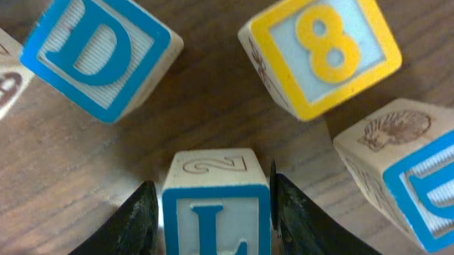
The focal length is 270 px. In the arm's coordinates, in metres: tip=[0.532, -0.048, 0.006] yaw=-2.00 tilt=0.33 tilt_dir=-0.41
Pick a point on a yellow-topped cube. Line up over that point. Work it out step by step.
Yellow-topped cube: pixel (319, 43)
Where the gripper would land: (207, 202)
Offset right in the picture ≈ 0.028 m
Offset up in the picture ≈ 0.052 m
Picture right, in the arm's axes = (cos(yaw), sin(yaw)) = (cos(-2.00), sin(-2.00)) = (-0.416, -0.909)
Picture up, in the arm's axes = (-sin(yaw), cos(yaw)) = (0.909, -0.416)
Move = offset right × picture right + offset up × picture up = 0.028 × (-0.416, -0.909) + 0.052 × (0.909, -0.416) = (0.036, -0.047) m
Goal = tip + move = (0.532, -0.048) + (0.036, -0.047) = (0.568, -0.095) m
Distance to move = √(0.036² + (-0.047)²) = 0.059 m
Already lined up (within 0.02 m)? 0.059 ≥ 0.02, so no
